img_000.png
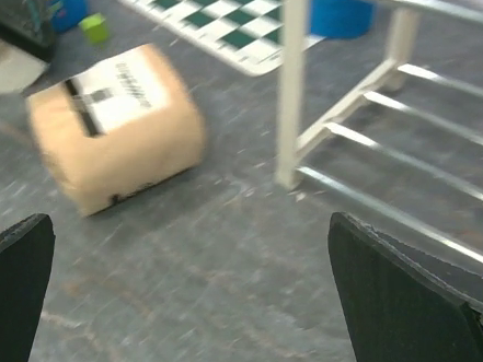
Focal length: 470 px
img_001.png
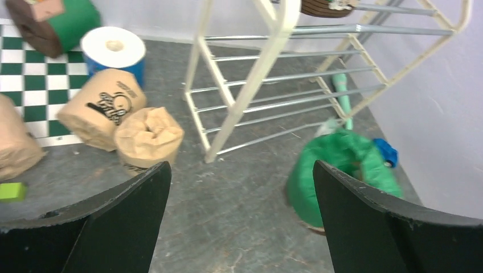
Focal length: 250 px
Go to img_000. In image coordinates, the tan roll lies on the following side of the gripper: left.
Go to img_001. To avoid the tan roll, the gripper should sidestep right.
